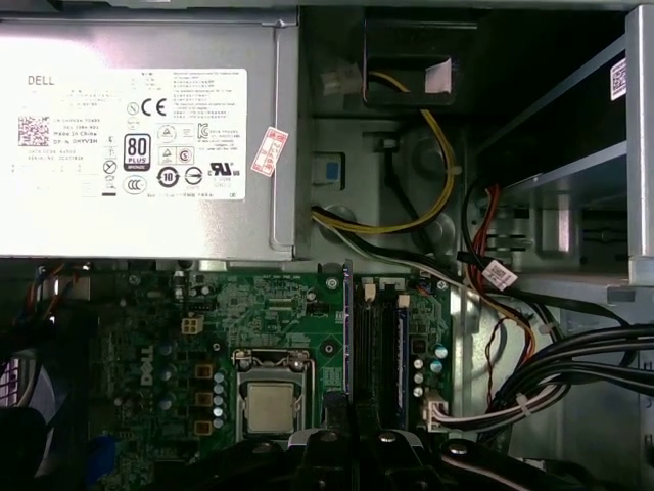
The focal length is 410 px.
If I'm looking through this camera, how far away is the spot at pixel (x=344, y=115)?
a. 55 cm
b. 7 cm
c. 14 cm
d. 27 cm
d

Which lies at a shorter distance from the camera: the spot at pixel (x=338, y=222) or the spot at pixel (x=288, y=173)?
a. the spot at pixel (x=288, y=173)
b. the spot at pixel (x=338, y=222)
a

Quick one: depth of the spot at pixel (x=87, y=220)?
a. 13 cm
b. 9 cm
a

